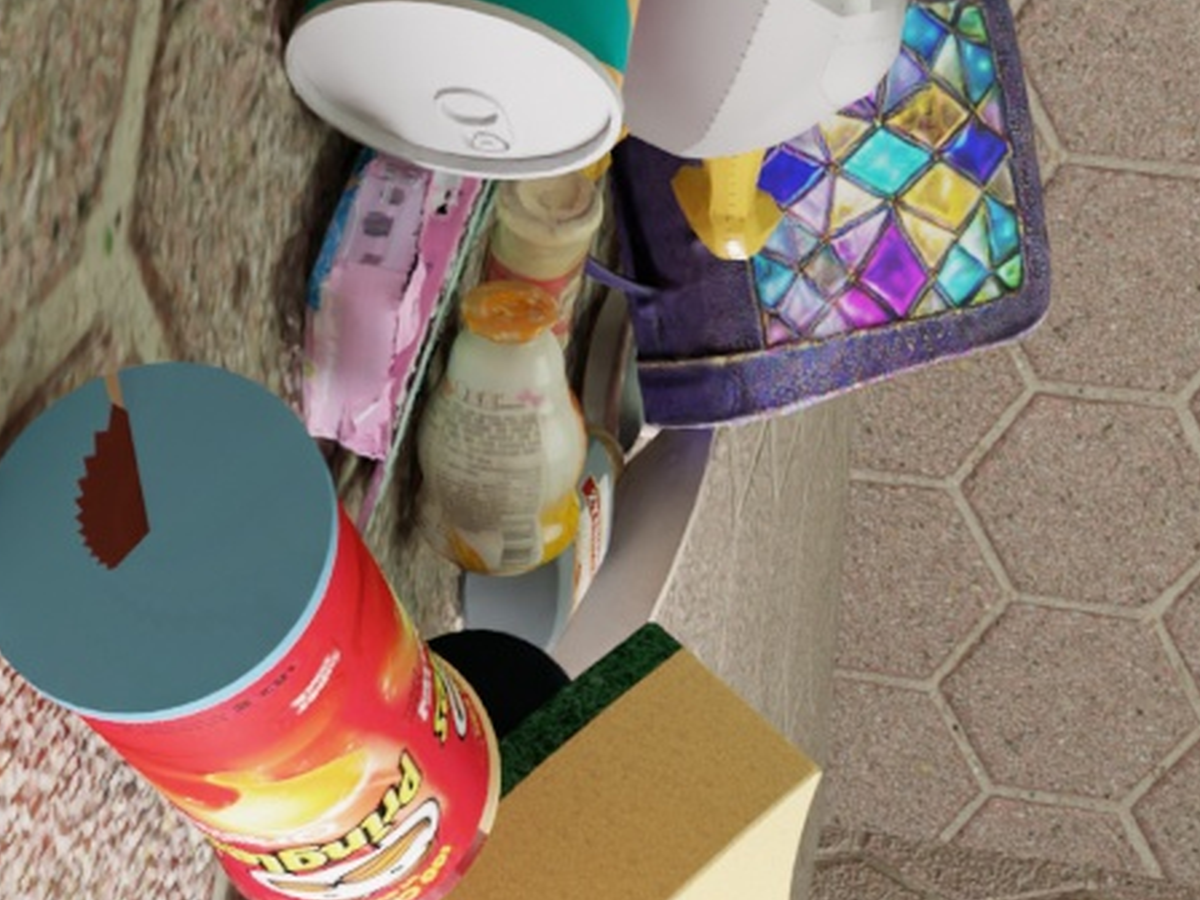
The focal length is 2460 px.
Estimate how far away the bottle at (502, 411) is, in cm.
91.1
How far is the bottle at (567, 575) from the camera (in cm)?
109.4
